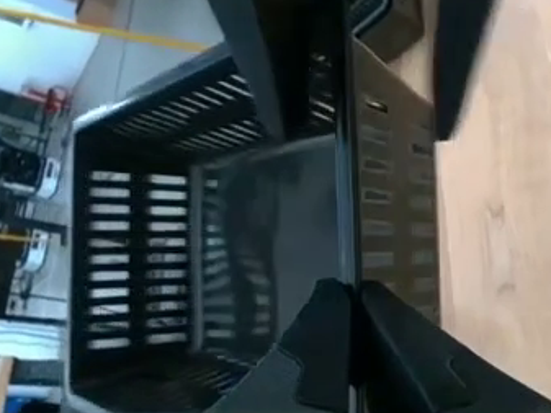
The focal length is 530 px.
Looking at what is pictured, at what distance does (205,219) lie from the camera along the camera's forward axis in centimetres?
24.2

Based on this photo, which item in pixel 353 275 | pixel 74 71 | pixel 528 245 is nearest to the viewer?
pixel 353 275

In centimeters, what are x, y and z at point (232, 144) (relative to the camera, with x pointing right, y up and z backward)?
(-1.7, 2.5, -21.7)

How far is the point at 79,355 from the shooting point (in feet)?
0.71

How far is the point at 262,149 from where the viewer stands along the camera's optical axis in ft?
0.70

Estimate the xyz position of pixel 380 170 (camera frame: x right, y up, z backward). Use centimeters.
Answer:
(2.4, 0.8, -11.9)

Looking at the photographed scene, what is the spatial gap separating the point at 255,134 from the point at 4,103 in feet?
18.93

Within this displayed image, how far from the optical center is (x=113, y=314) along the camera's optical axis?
0.23 m

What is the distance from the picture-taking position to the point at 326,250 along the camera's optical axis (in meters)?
0.19

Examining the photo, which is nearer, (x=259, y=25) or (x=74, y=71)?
(x=259, y=25)

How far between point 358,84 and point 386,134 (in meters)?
0.02

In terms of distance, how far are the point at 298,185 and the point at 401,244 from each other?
7.6 centimetres

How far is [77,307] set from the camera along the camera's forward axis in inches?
8.64

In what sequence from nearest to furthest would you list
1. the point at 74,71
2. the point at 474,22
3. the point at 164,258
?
the point at 474,22
the point at 164,258
the point at 74,71

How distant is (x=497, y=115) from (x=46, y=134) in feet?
18.40

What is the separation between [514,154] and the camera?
0.33 meters

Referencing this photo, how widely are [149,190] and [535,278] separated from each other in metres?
0.22

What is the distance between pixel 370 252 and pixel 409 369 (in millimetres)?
46

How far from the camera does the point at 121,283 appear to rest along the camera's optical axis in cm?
23.1

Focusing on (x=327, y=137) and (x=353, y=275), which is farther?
(x=327, y=137)

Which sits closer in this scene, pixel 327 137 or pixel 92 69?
pixel 327 137

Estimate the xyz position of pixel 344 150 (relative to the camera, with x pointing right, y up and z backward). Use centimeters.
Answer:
(1.4, 1.2, -10.9)

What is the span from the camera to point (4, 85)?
5.34 m
